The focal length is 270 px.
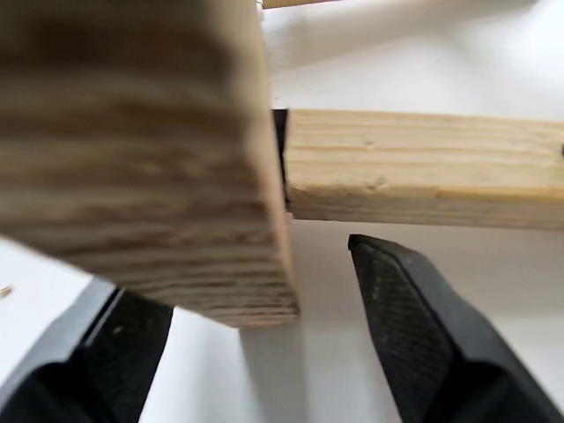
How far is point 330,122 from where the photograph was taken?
8.3 cm

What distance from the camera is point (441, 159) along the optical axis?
0.079 meters

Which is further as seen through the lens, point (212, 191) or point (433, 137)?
point (433, 137)

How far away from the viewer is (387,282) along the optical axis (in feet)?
0.225

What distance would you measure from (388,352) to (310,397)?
0.100ft

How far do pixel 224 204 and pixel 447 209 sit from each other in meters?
0.071

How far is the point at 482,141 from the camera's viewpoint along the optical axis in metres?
0.083

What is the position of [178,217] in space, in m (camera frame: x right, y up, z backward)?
(-0.015, 0.001, -0.043)

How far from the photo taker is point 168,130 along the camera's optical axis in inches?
1.20

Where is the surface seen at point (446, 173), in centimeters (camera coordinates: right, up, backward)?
(4.9, 1.5, -7.7)

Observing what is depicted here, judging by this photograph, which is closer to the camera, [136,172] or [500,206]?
[136,172]

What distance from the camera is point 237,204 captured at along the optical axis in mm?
42

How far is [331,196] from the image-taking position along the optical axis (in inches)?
3.01

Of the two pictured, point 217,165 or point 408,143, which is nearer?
point 217,165

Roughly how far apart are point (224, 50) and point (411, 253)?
0.204 feet

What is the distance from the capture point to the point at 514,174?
7.7 centimetres

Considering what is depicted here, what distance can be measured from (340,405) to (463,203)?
7.1 centimetres

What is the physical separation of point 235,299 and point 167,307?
0.96 inches

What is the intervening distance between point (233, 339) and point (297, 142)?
7.0 centimetres

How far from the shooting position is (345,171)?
77 mm

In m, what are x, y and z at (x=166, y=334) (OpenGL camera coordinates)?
(-0.033, -0.034, -0.084)
